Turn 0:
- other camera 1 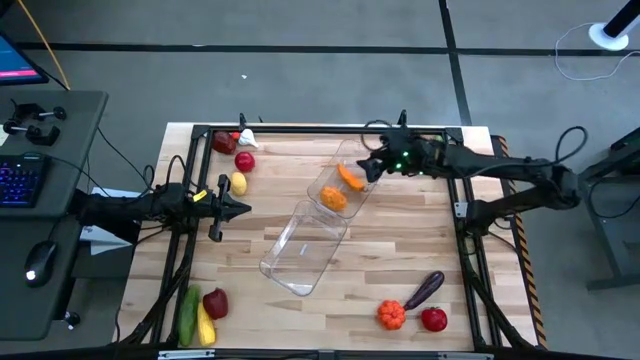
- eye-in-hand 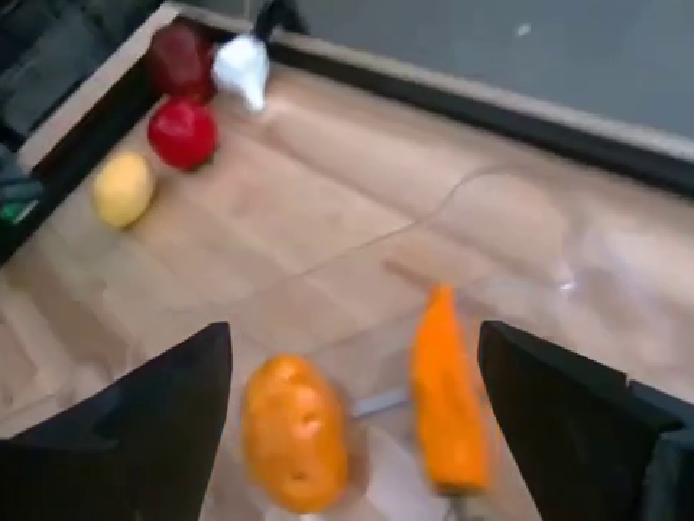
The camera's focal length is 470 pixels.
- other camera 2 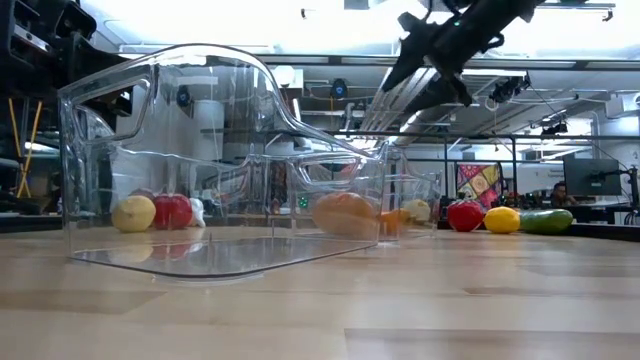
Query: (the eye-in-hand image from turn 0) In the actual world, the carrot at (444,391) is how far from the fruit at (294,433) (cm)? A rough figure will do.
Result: 9cm
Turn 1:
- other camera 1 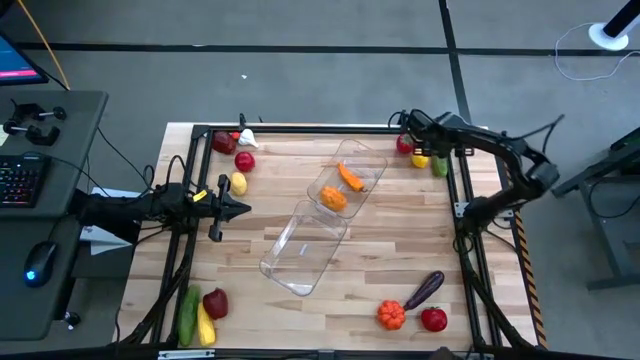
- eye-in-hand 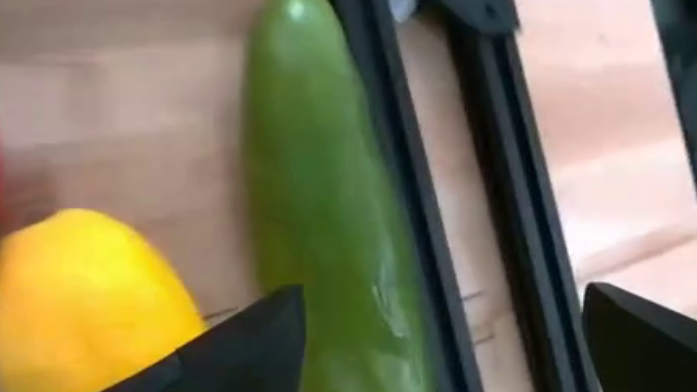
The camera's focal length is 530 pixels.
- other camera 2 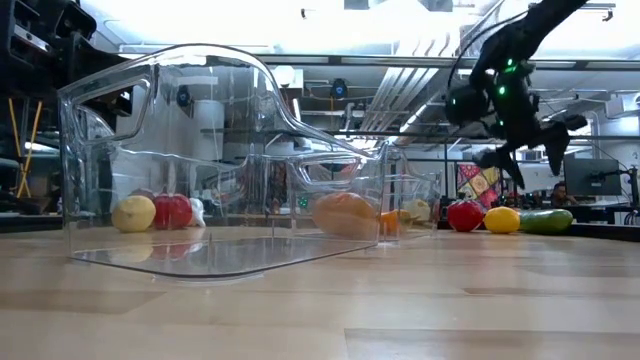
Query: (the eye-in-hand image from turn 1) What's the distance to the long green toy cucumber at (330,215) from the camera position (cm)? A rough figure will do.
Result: 16cm
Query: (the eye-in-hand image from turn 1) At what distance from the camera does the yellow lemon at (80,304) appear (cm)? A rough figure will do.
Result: 13cm
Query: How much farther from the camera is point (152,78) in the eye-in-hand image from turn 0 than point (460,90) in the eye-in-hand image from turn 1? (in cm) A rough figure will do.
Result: 31cm
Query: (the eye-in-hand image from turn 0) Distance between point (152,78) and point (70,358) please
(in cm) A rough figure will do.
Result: 32cm
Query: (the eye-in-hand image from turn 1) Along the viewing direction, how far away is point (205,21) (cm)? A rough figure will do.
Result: 19cm
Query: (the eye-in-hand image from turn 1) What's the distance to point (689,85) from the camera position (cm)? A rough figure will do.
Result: 138cm
